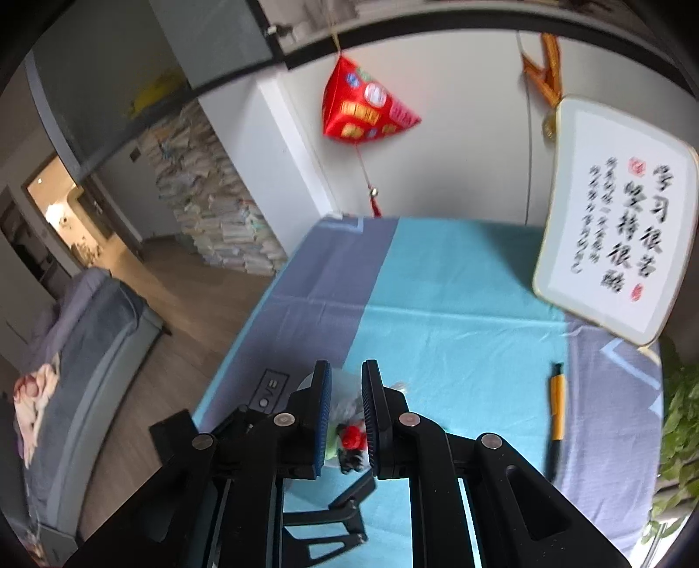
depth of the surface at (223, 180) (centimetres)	87.5
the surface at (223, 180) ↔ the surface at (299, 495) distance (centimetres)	101.4
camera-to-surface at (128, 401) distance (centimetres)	108.9
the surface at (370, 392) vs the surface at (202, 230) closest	surface at (370, 392)
